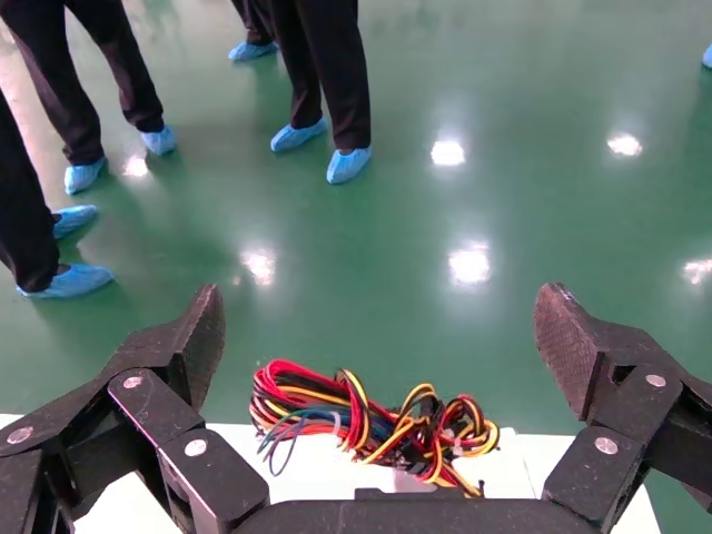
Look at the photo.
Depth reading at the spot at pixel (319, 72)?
1.78 m.
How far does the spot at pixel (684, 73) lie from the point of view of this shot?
2.32 m.
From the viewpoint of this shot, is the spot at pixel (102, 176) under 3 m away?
Yep.
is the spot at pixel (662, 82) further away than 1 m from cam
Yep.
